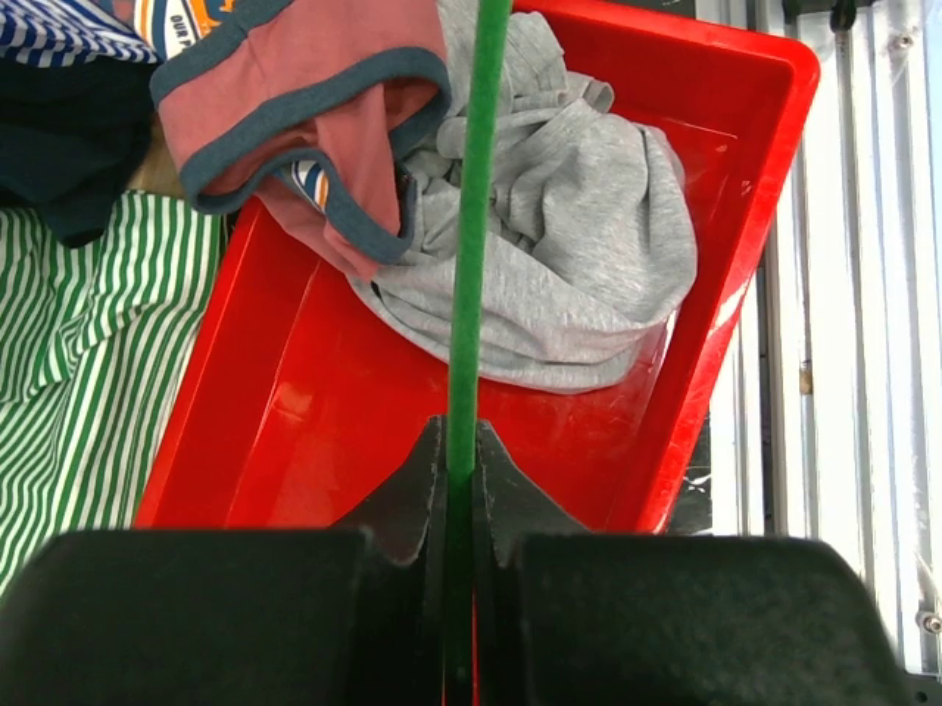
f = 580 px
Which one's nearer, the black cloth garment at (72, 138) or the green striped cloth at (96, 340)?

The black cloth garment.

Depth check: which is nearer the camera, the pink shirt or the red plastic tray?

The pink shirt.

